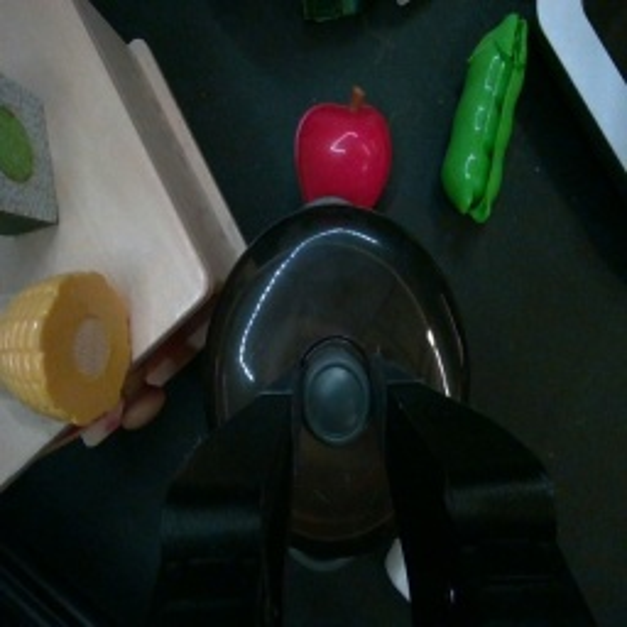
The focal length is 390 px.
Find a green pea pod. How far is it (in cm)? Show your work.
Position in the image: (486, 111)
Opposite edges: (457, 109), (512, 121)
Apparent span = √((512 − 457)² + (121 − 109)²) = 56 px
True span ≈ 3.0 cm
Depth = focal length × true span / apparent span = 390 × 3.0 / 56 = 20.9 cm
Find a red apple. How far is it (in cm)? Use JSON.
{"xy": [346, 150], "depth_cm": 19.8}
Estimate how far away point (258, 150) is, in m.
0.247
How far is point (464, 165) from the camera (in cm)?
20.8
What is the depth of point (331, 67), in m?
0.242
